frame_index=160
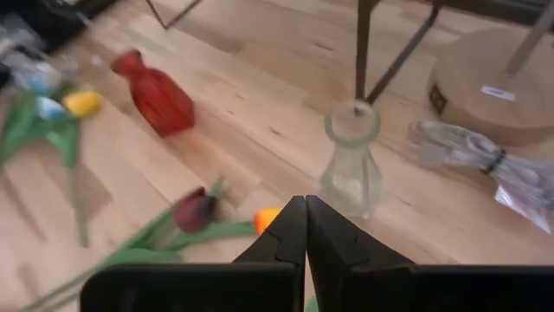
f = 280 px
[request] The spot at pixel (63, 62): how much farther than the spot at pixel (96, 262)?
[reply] 17.3 centimeters
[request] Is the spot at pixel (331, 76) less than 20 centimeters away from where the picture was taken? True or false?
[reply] False
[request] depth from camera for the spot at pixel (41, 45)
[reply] 54.5 centimeters
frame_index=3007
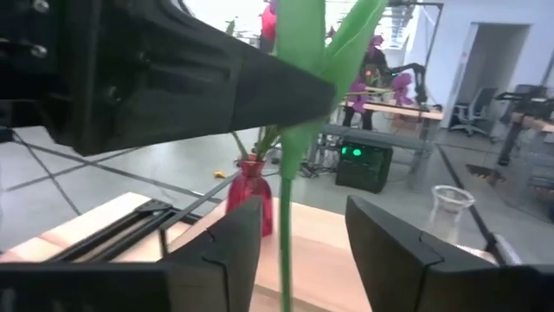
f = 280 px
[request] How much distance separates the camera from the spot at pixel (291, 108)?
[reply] 10.2 centimeters
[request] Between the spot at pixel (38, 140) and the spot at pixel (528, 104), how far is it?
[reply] 561.7 centimeters
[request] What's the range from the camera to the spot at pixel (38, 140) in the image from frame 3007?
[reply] 333.6 centimeters
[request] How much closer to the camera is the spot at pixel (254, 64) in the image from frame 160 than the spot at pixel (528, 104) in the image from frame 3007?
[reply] 260.2 centimeters
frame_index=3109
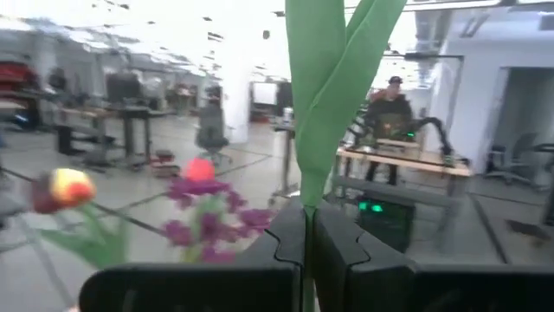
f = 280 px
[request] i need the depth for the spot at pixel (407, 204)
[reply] 264.0 centimeters
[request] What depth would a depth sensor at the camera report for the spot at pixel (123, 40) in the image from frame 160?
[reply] 52.7 centimeters
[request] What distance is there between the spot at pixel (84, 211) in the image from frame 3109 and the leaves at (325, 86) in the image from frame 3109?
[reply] 32.7 centimeters
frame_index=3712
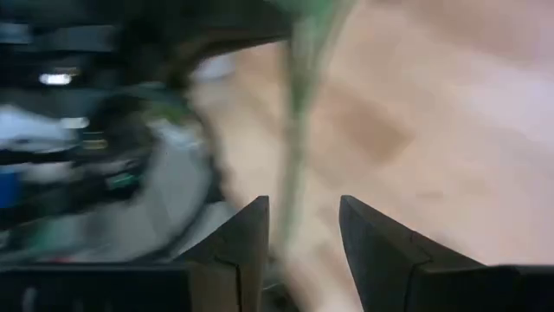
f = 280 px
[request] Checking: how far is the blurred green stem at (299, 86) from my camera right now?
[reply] 36.7 centimeters
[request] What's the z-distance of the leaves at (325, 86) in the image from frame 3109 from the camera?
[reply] 9.0 centimeters
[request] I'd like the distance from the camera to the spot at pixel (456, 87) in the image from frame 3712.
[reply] 25.0 centimeters
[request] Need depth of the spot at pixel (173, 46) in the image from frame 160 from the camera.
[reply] 48.5 centimeters
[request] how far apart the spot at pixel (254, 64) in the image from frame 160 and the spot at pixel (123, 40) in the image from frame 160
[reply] 29.0 centimeters
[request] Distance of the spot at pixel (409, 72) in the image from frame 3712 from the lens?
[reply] 27.7 centimeters
